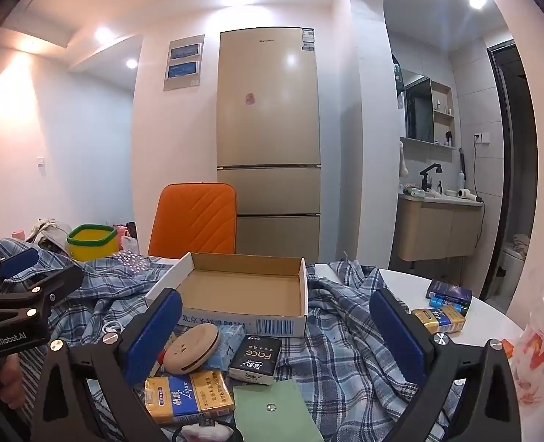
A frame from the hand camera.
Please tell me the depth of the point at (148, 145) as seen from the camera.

roughly 156.3 cm

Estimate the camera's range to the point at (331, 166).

roughly 159.8 cm

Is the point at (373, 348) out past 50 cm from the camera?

no

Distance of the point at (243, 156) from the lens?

roughly 107.9 cm

